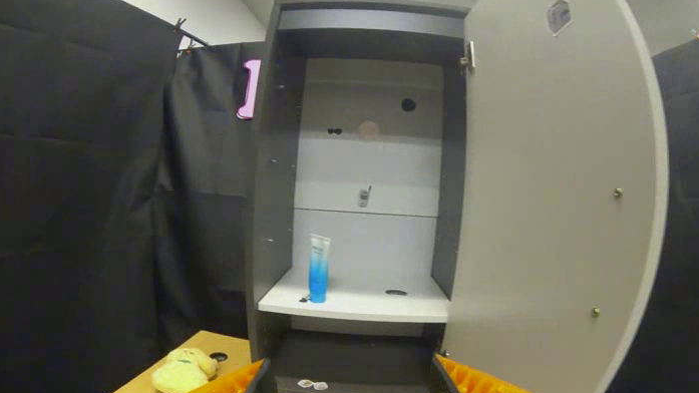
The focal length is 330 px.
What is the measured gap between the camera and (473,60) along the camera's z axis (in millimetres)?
456

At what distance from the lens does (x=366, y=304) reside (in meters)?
0.539

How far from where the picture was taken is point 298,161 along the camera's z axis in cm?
77.5

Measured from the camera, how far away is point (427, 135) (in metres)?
0.765

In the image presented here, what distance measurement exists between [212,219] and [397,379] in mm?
814

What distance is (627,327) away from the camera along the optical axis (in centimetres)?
13.7

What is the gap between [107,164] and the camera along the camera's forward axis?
2.838 feet

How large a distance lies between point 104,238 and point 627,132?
1.196m

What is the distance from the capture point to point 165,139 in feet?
3.536

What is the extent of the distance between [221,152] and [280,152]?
1.943ft

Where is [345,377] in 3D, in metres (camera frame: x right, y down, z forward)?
(-0.010, 0.404, 0.552)

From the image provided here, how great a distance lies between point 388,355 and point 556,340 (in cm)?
50.7

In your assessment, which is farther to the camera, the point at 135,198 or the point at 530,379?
the point at 135,198

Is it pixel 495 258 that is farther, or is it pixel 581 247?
pixel 495 258

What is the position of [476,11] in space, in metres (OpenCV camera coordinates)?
(0.203, -0.356, 0.430)

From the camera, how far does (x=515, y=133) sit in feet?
1.103

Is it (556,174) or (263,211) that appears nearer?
(556,174)

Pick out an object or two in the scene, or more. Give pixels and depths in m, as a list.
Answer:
- tall grey cabinet (271, 182): 0.582 m
- white shelf (401, 308): 0.525 m
- blue tube (318, 268): 0.529 m
- yellow plush toy (184, 372): 0.518 m
